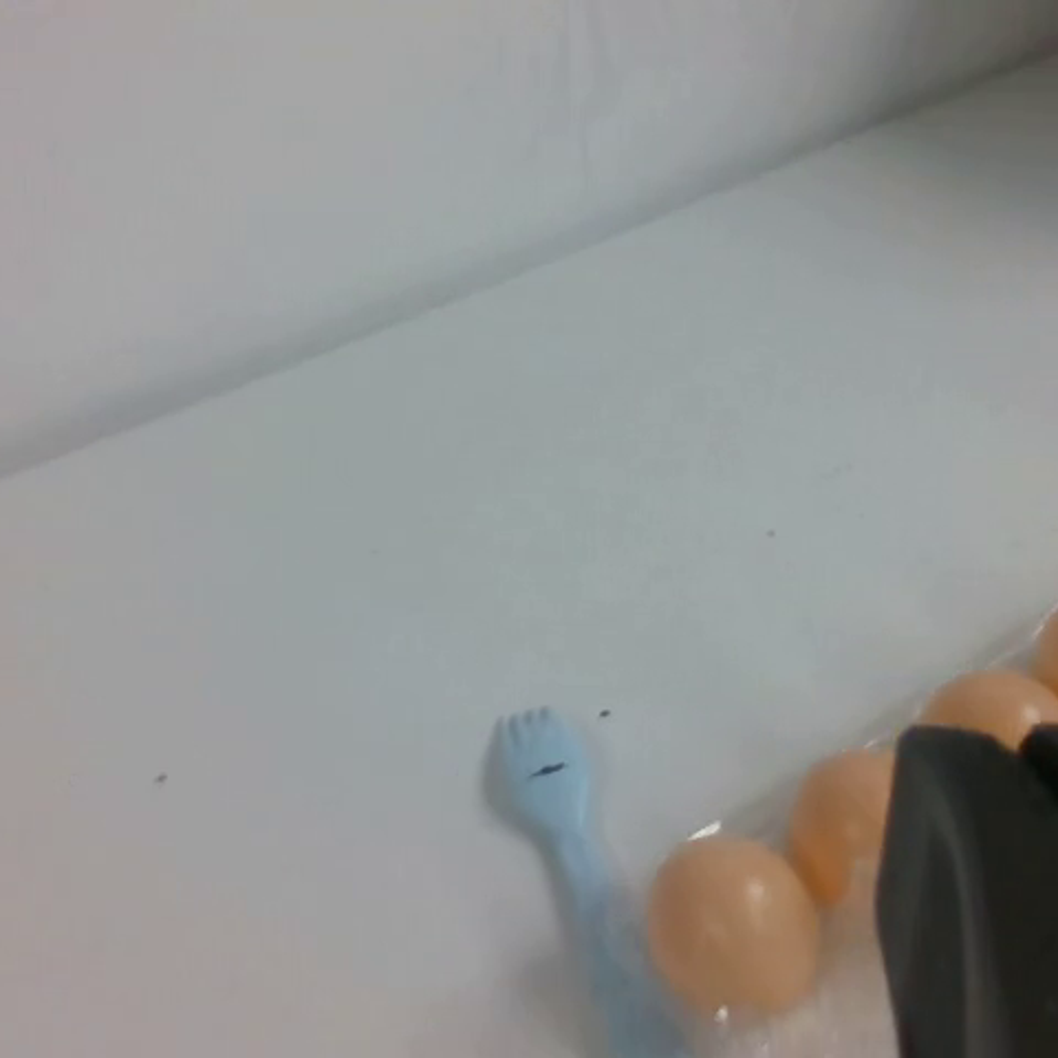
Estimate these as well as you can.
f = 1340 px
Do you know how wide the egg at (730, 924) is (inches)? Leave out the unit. 1.7
